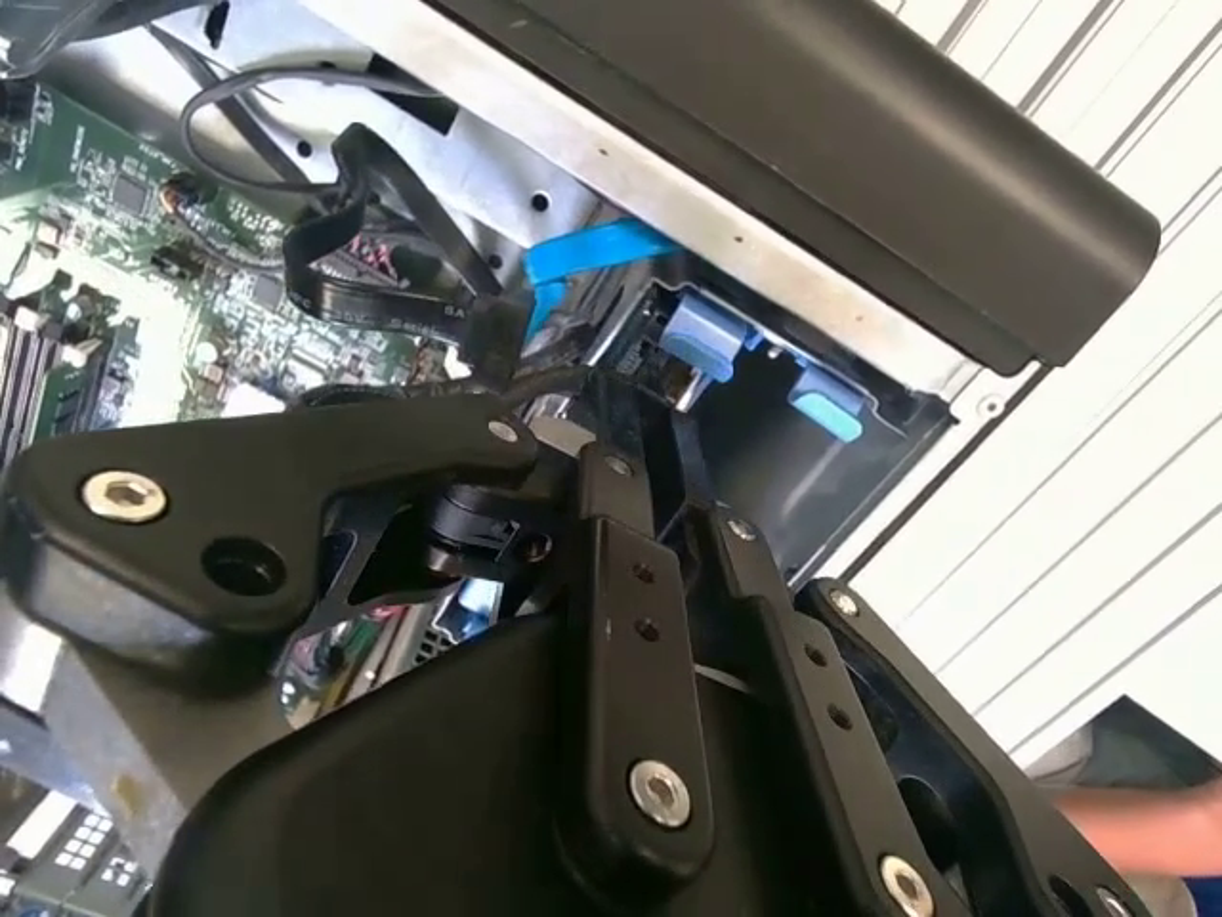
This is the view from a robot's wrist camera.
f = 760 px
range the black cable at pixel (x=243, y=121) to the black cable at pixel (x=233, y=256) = 5.0 centimeters
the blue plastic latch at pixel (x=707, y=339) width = 1.6 centimeters
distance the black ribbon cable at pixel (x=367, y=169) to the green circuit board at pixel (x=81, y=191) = 20.0 centimeters
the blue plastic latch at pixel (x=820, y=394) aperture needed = 1.1 centimeters
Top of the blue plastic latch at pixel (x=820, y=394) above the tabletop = 15.9 centimeters
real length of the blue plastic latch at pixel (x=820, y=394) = 1.6 centimeters
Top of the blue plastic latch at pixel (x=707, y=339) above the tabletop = 15.8 centimeters
